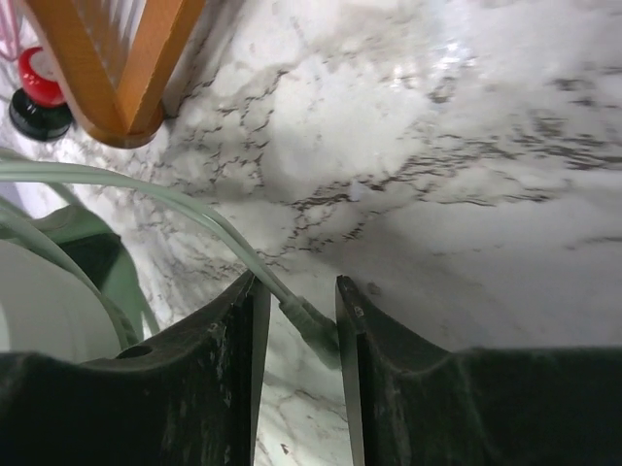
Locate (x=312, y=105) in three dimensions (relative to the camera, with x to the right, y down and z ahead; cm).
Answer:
(-0.1, -4.6, 13.5)

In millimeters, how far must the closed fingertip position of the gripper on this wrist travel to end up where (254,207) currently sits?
49

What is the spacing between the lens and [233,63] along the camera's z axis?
157 mm

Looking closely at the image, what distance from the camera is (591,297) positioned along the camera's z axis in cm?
9.3

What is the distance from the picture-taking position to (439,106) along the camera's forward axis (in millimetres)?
104

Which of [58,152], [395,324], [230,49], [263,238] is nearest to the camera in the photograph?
[395,324]

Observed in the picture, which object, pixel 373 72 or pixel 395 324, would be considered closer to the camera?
pixel 395 324

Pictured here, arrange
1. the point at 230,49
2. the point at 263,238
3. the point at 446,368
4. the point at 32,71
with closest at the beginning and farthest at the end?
the point at 446,368
the point at 230,49
the point at 263,238
the point at 32,71

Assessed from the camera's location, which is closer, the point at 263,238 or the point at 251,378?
the point at 251,378

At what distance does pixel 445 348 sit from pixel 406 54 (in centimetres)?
9.3

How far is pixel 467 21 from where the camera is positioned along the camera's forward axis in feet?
0.302

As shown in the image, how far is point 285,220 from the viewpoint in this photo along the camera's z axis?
16.6cm

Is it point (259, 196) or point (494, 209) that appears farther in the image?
point (259, 196)

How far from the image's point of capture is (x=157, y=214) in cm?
25.9

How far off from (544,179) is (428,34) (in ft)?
0.157

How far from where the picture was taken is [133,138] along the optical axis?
19.1cm

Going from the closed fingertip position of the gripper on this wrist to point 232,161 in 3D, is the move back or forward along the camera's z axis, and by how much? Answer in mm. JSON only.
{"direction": "forward", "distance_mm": 30}

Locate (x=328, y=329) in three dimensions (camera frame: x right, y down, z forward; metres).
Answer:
(0.006, 0.039, 0.158)

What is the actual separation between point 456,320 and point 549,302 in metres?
0.029

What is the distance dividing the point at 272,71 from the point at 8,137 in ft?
1.967

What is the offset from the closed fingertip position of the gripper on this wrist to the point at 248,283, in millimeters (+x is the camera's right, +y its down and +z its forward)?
(-17, -3, -16)

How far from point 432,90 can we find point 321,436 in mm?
181

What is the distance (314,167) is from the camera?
144mm

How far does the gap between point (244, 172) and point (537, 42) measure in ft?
0.406

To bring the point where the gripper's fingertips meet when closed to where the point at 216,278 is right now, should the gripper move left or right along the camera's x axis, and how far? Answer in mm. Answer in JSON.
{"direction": "left", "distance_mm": 53}

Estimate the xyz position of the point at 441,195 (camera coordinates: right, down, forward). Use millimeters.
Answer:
(37, -12, 112)

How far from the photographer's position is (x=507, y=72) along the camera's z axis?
9.0 centimetres
